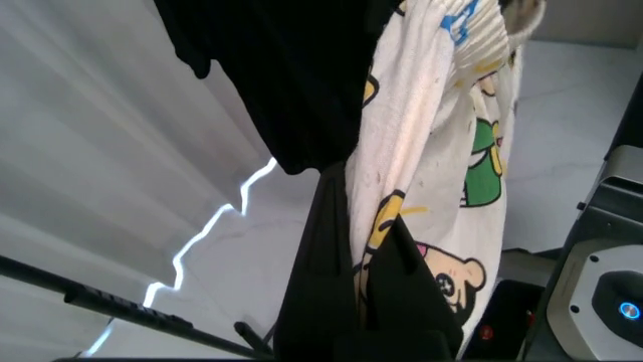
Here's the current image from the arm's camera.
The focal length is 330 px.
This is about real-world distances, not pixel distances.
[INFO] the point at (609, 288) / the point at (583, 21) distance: 1.5m.
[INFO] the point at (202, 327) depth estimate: 1.2m.
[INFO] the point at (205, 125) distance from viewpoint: 1.3m.
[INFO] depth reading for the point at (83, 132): 1.0m.
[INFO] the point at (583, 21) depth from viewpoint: 1.3m.
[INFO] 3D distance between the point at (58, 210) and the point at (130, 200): 0.2m.
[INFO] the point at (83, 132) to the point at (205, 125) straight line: 0.4m.
